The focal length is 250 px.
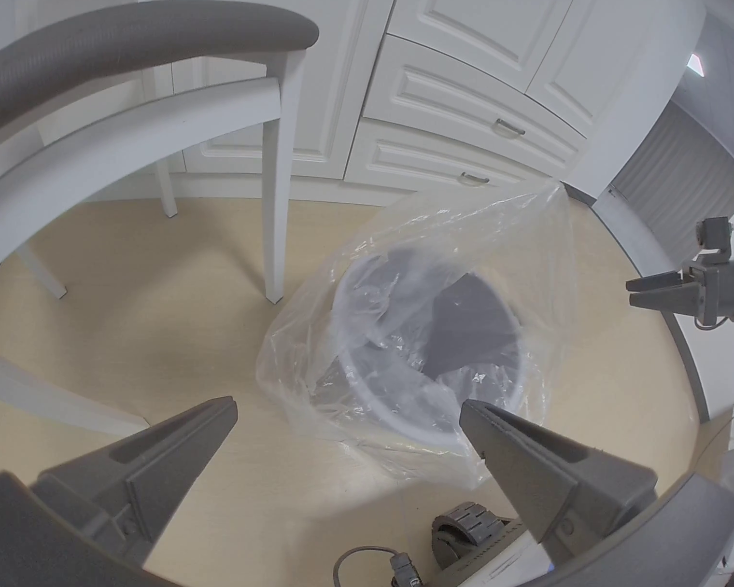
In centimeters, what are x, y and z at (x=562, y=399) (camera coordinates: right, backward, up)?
(52.3, -54.8, -28.5)

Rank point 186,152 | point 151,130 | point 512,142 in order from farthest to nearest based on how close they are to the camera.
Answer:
point 512,142 → point 186,152 → point 151,130

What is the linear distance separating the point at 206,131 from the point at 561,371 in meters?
0.887

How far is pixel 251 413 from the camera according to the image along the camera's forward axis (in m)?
0.354

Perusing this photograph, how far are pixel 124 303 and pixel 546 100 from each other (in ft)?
3.668

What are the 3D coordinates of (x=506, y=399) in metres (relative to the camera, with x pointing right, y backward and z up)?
(0.140, -0.224, -0.106)

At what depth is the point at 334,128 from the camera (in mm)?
491

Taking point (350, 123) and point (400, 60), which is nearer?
point (400, 60)

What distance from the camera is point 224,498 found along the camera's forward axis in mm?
271

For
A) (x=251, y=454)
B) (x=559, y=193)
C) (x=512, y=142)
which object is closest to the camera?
(x=559, y=193)

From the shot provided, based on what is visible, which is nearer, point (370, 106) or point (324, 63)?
point (324, 63)

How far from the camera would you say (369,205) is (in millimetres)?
727

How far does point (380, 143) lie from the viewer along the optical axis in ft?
1.801

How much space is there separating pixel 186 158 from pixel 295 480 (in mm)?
685

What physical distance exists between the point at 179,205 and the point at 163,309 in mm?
309

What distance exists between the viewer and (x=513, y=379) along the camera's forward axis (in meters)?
0.244

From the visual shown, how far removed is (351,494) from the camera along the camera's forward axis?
1.090 feet

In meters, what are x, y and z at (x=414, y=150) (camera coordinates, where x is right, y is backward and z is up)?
(0.126, -0.584, 0.366)

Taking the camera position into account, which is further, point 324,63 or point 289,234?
point 289,234

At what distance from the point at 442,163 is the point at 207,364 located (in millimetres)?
728

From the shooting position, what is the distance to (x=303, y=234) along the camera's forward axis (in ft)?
1.935

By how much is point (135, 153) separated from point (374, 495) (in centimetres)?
50.0

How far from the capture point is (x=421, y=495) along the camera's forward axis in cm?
35.6
